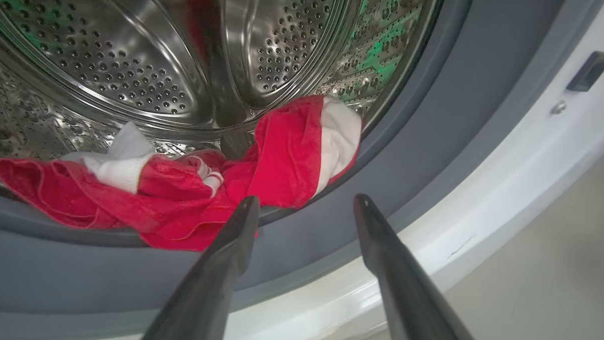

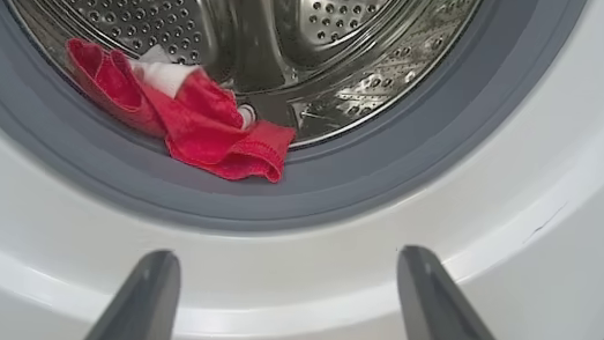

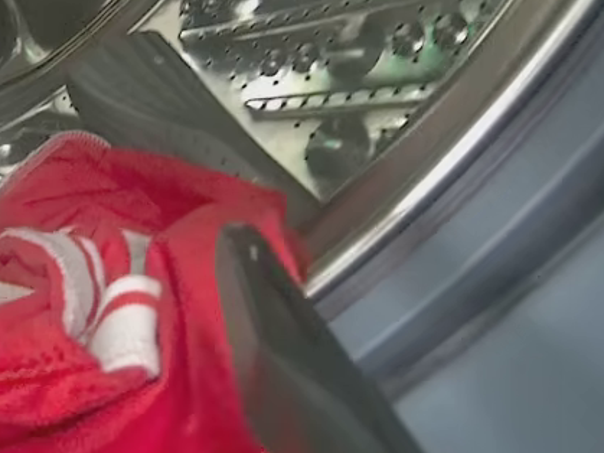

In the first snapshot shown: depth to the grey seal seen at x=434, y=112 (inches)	5.4
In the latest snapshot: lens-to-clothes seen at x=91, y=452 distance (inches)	4.6
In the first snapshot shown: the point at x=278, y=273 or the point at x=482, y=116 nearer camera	point at x=482, y=116
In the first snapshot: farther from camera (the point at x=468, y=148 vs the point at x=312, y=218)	point at x=312, y=218
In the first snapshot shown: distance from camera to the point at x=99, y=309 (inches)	5.6
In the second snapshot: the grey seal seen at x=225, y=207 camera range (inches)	14.0
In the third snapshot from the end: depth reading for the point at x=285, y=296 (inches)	6.5
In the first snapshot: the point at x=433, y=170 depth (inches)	5.4
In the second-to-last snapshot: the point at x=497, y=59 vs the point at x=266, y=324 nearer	point at x=497, y=59
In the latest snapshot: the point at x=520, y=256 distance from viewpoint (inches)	5.7
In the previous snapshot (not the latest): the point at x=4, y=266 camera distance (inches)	13.2
